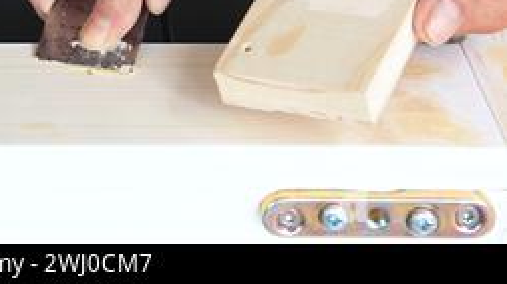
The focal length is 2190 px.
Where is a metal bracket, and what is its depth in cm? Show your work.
Location: (377, 214)
Edge pixels: (260, 210), (493, 214)
Apparent size = √((493 − 260)² + (214 − 210)²) = 233 px
Real size ≈ 11.2 cm
Depth = focal length × real size ÷ apparent size = 2190 × 11.2 ÷ 233 = 105.3 cm
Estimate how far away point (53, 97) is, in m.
1.076
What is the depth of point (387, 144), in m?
1.043
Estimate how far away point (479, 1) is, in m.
1.084
